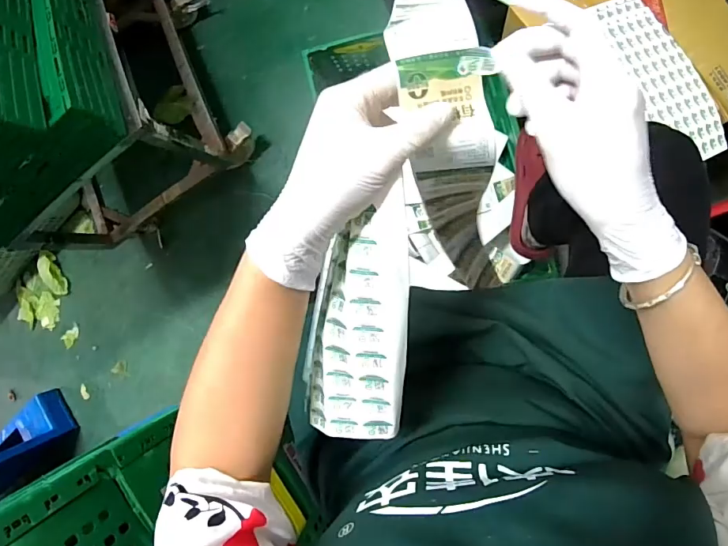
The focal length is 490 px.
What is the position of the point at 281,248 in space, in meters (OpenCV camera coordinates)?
(-0.050, -0.015, 0.291)

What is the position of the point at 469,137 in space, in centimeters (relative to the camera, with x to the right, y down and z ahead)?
(6.6, -8.9, 30.1)

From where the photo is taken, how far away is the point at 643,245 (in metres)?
0.24

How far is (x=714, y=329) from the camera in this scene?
0.827 feet

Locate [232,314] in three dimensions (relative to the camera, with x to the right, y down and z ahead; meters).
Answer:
(-0.086, 0.026, 0.309)

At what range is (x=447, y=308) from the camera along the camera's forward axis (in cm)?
50.6

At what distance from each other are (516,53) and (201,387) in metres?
0.29

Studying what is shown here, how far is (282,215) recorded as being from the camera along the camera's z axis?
0.29 metres

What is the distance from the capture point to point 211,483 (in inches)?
12.17

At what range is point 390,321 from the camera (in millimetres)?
328

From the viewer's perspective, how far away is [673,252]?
0.24m

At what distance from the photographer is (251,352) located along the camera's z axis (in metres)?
0.31

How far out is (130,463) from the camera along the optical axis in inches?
17.42
